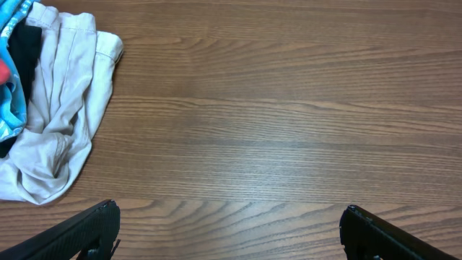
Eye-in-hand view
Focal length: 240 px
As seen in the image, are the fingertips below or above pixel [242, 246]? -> The fingertips appear above pixel [242, 246] in the image.
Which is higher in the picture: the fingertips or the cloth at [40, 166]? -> In the picture, the cloth at [40, 166] appears higher than the fingertips.
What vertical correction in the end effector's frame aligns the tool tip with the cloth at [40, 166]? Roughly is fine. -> It's 8cm down.
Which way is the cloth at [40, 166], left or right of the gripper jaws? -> I'm going with left.
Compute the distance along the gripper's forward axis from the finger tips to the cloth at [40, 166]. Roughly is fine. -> Approximately 15cm.
